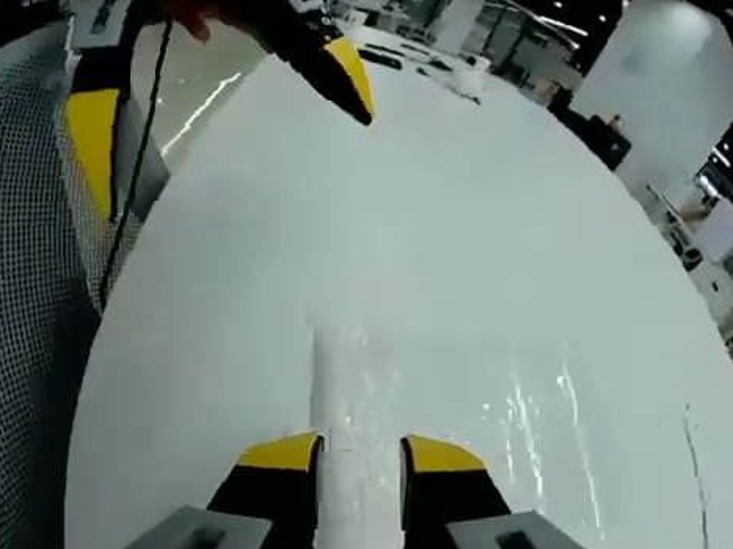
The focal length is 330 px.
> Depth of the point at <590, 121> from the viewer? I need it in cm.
Around 176.4 cm
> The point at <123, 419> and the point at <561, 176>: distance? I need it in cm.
Around 74.5 cm
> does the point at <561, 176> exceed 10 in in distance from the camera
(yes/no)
Yes
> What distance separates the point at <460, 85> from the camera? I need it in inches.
Around 27.7 in
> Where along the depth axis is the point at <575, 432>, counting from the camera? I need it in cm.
Around 19.8 cm
